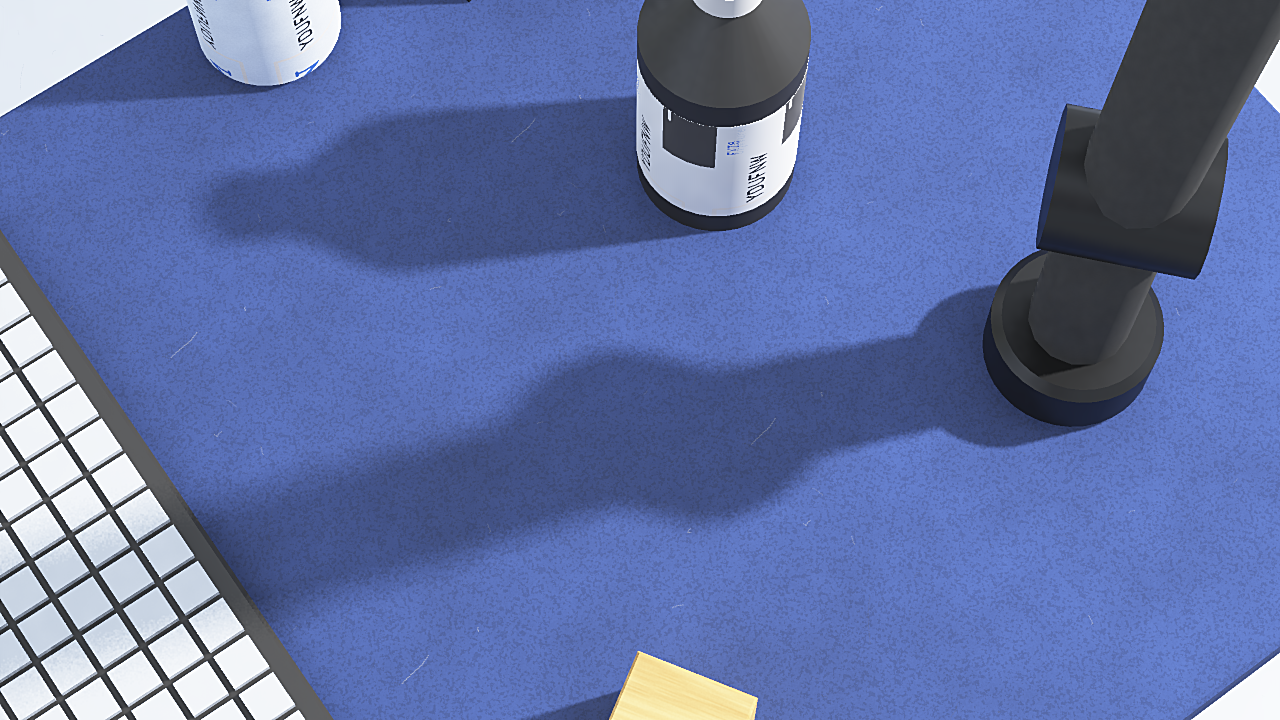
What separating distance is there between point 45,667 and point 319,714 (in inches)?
4.37

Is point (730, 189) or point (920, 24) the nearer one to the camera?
point (730, 189)

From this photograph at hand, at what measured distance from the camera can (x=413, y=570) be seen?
1031 mm

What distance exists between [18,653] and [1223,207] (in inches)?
21.43

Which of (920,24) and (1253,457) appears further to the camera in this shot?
(920,24)

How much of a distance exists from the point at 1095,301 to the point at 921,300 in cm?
12.0

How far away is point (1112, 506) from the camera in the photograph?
104.3 cm

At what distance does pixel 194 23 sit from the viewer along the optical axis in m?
1.096

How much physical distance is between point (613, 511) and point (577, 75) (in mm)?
207

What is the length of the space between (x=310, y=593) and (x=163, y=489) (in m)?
0.074

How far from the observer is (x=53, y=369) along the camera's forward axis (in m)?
1.047

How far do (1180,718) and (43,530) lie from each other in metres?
0.466

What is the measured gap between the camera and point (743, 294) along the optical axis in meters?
1.080

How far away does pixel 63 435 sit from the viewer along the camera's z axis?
103.9 cm

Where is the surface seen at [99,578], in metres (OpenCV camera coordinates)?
(-0.219, 0.088, 1.015)

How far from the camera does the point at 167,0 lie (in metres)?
2.191

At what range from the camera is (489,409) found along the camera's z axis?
3.474 ft

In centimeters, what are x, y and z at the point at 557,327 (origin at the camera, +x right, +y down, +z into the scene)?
(-3.5, -1.4, 107.4)

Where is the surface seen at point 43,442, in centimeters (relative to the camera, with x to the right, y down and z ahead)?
(-24.6, 3.4, 103.4)

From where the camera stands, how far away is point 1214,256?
1088mm
